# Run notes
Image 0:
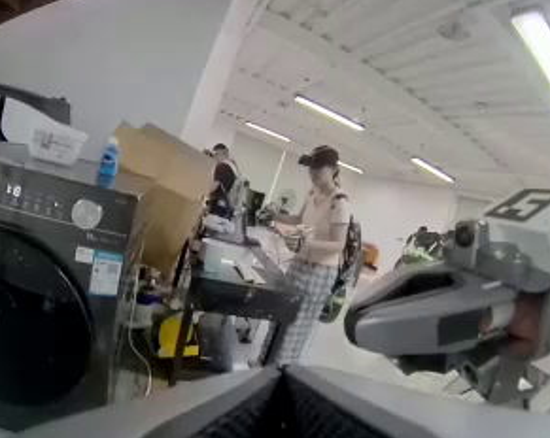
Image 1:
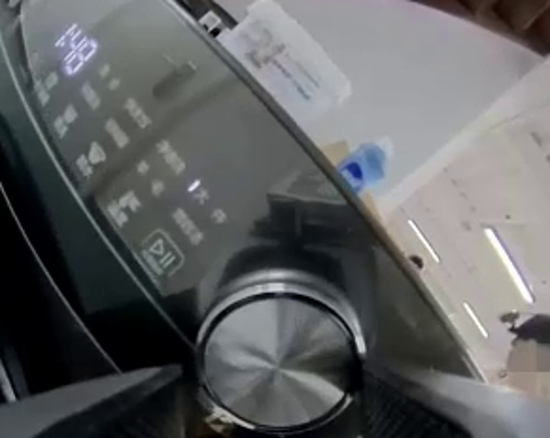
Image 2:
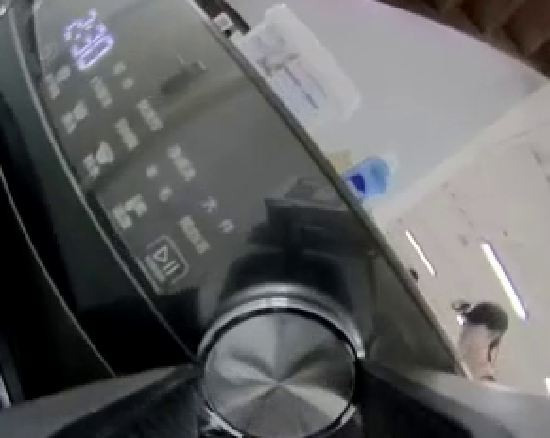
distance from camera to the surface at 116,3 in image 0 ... 5.1 ft
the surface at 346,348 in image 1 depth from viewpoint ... 0.4 ft
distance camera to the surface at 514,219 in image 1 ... 9.0 ft
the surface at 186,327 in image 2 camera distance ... 0.4 ft
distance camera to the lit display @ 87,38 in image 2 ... 0.4 ft
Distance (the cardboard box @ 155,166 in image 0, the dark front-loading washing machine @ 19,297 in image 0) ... 3.1 ft
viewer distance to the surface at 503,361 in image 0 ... 0.5 ft
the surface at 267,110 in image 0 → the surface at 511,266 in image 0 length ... 16.9 ft
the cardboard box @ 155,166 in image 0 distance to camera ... 4.4 ft
